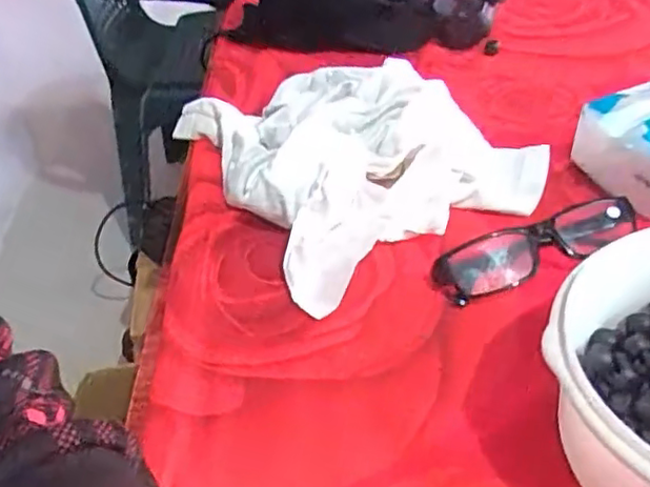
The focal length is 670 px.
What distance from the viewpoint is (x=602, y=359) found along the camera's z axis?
0.333 meters

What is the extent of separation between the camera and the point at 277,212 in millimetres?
464

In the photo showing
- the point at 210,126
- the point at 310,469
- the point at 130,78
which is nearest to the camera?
the point at 310,469

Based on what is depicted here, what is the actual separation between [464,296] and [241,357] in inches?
5.45

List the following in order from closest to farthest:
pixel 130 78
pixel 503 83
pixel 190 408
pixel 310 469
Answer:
pixel 310 469 → pixel 190 408 → pixel 503 83 → pixel 130 78

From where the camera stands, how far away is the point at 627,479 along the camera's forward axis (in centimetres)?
29.1

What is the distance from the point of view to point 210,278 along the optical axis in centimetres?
43.8

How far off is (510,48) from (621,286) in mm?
419

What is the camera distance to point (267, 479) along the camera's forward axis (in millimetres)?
323

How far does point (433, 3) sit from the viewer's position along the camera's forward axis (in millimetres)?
693

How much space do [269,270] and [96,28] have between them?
74.3cm

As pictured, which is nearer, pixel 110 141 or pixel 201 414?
pixel 201 414

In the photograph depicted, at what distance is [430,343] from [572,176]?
0.198 meters

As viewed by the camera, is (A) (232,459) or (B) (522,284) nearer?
(A) (232,459)

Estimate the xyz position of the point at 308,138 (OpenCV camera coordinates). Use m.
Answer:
(-0.012, -0.079, 0.505)

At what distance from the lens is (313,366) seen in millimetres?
375

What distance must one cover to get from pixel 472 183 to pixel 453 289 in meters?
0.096

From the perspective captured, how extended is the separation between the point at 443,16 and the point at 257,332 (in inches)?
17.43

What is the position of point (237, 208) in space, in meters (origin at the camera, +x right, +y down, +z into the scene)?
(-0.065, -0.026, 0.497)

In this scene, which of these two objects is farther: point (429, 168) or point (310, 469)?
point (429, 168)

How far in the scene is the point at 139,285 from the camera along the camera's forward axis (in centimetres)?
86.6

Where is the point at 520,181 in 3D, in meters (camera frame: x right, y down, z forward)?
(0.142, -0.045, 0.485)

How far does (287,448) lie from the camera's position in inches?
13.21
